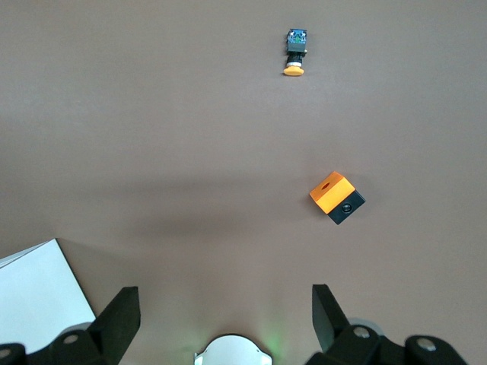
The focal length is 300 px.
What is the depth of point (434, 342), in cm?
9.5
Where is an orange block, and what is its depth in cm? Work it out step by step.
Pixel: (335, 188)
Opposite edges: (317, 204), (345, 179)
Size in the image = √((345 − 317)² + (204 − 179)²) = 38 px
Actual size ≈ 7.1 cm
Distance from the camera = focal length × actual size / size in the image = 300 × 7.1 / 38 = 56.1 cm
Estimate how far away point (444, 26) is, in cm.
55.2
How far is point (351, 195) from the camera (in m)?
0.553
